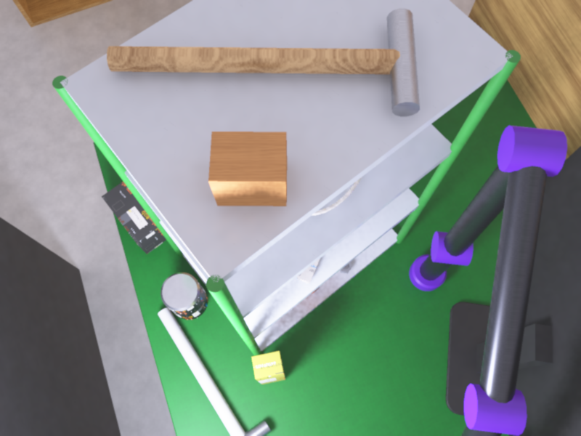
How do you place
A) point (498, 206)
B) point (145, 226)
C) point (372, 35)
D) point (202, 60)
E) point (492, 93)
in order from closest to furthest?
point (202, 60) → point (372, 35) → point (492, 93) → point (498, 206) → point (145, 226)

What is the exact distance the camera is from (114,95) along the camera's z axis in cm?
53.7

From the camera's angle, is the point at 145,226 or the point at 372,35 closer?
the point at 372,35

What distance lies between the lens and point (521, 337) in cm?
64.1

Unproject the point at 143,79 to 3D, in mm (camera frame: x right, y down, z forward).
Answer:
(-151, -142, 543)

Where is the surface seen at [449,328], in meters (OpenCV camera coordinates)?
(0.322, 0.225, 1.077)

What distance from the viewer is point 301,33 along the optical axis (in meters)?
0.562

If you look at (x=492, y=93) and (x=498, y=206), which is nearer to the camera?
(x=492, y=93)

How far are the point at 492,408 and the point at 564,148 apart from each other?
0.318 meters

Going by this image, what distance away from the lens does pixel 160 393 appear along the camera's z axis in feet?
5.799

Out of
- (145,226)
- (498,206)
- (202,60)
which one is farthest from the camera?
(145,226)

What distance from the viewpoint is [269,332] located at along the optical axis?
1063mm

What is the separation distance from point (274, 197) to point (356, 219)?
0.257 metres

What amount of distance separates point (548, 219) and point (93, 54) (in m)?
1.974

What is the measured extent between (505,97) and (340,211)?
2.499ft

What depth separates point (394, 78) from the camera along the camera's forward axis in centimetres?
51.7

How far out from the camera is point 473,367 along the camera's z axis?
3.425ft

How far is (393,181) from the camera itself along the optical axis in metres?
0.727

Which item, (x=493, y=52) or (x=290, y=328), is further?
(x=290, y=328)

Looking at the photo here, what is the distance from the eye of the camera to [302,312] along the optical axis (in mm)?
1076

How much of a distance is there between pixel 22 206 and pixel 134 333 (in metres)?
0.670

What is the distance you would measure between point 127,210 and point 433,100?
2.417 ft

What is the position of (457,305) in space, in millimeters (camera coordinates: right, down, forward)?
(343, 179, 1085)
